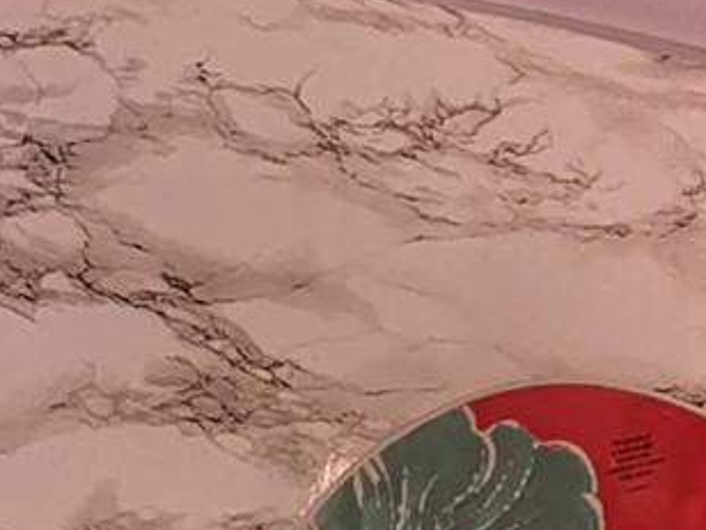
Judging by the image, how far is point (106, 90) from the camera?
0.367m

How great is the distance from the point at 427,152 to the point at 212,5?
14.8cm

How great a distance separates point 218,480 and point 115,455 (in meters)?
0.040

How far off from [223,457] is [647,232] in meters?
0.200

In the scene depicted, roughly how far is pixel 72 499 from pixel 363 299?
134 millimetres

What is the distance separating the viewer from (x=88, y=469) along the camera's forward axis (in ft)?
0.887

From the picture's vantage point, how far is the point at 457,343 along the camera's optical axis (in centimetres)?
30.0

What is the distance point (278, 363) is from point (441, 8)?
214mm

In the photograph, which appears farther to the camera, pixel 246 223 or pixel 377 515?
pixel 246 223

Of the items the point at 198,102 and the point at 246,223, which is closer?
the point at 246,223

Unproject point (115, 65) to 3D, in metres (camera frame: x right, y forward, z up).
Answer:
(-0.117, 0.376, 0.101)

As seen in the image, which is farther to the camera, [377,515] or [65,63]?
[65,63]

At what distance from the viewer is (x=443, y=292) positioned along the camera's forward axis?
312mm

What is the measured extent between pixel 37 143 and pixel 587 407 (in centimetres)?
26.8

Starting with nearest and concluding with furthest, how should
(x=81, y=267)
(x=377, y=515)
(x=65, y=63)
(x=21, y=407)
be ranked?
1. (x=377, y=515)
2. (x=21, y=407)
3. (x=81, y=267)
4. (x=65, y=63)

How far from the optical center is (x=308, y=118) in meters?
0.357

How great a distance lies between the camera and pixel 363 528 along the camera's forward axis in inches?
9.56

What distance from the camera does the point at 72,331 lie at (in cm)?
29.9

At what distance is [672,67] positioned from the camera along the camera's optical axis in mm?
381

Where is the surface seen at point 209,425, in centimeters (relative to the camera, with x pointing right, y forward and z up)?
(-5.2, 28.1, -5.9)

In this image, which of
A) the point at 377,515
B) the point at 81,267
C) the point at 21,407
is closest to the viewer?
the point at 377,515

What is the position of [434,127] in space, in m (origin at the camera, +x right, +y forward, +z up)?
(0.037, 0.355, 0.062)

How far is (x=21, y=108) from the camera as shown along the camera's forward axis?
0.362m
